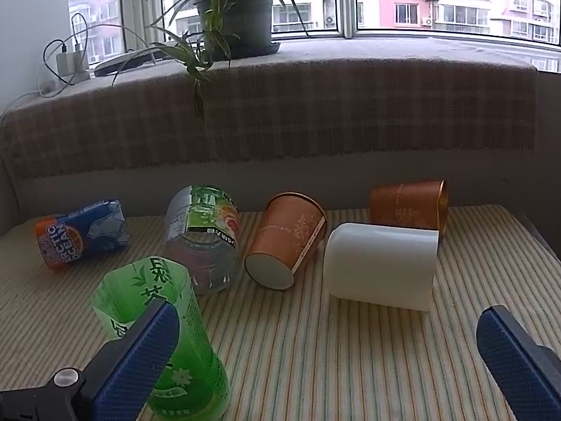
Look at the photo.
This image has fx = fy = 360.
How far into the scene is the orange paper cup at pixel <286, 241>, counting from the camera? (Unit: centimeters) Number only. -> 34.5
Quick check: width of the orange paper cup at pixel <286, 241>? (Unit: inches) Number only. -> 2.2
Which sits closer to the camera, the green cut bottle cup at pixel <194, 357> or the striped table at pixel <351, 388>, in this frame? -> green cut bottle cup
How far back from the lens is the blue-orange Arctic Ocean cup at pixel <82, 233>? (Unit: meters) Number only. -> 0.375
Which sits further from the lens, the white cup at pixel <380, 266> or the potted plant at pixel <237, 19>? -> potted plant
